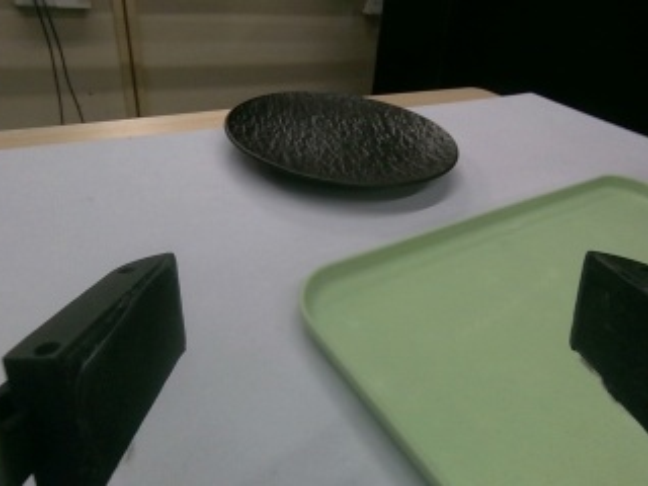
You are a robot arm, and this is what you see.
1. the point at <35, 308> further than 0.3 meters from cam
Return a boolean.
False
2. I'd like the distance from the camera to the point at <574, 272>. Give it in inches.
11.5
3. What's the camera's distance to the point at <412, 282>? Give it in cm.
26.1
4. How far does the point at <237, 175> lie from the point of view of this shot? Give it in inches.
14.0
